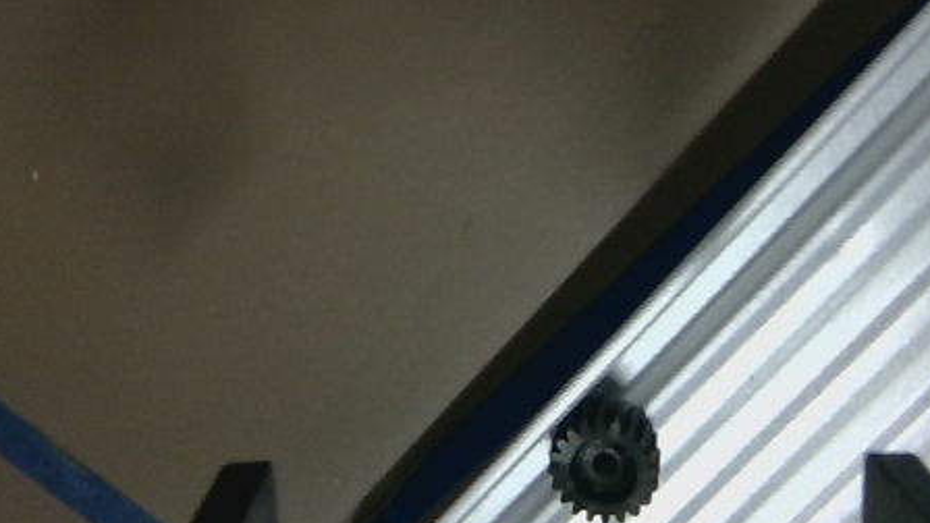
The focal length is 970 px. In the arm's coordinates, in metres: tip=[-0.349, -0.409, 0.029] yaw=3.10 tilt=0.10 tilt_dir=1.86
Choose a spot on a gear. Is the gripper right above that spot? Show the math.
Gear: at (605, 449)
Spot straight below the gripper: (543, 375)
Offset right in the picture ≈ 0.010 m
Offset up in the picture ≈ -0.010 m
Picture right, in the arm's axes = (cos(yaw), sin(yaw)) = (cos(3.10), sin(3.10)) = (-0.999, 0.042)
Picture up, in the arm's axes = (-sin(yaw), cos(yaw)) = (-0.042, -0.999)
Move = offset right × picture right + offset up × picture up = 0.010 × (-0.999, 0.042) + (-0.010) × (-0.042, -0.999) = (-0.010, 0.010) m
New position = tip + move = (-0.349, -0.409) + (-0.010, 0.010) = (-0.359, -0.399) m
Length of the move = √((-0.010)² + 0.010²) = 0.014 m
Lined up (within 0.02 m)? 0.014 < 0.02, so yes
